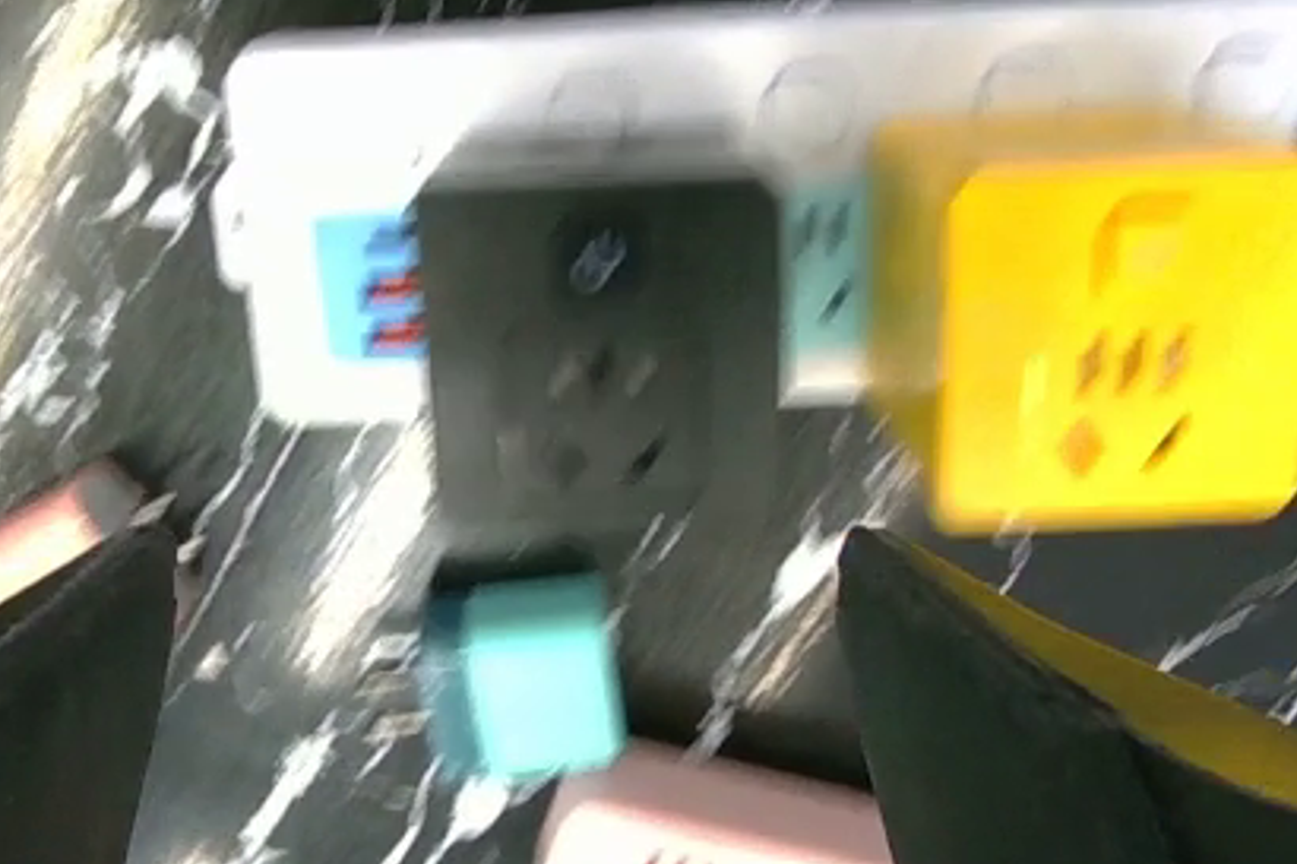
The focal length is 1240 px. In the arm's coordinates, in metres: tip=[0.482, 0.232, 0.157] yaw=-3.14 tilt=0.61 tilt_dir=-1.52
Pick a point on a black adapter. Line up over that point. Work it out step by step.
Black adapter: at (599, 346)
Spot straight below the gripper: (518, 425)
Error right in the image ≈ 0.013 m
Error up in the image ≈ 0.014 m
Image right, in the arm's axes = (cos(yaw), sin(yaw)) = (cos(-3.14), sin(-3.14)) = (-1.000, -0.002)
Image up, in the arm's axes = (-sin(yaw), cos(yaw)) = (0.002, -1.000)
Move = error right × image right + error up × image up = 0.013 × (-1.000, -0.002) + 0.014 × (0.002, -1.000) = (-0.013, -0.014) m
Target = tip + move = (0.482, 0.232) + (-0.013, -0.014) = (0.469, 0.218) m
Length of the move = √((-0.013)² + (-0.014)²) = 0.019 m
Lined up before the move (within 0.02 m)? 0.019 < 0.02, so yes
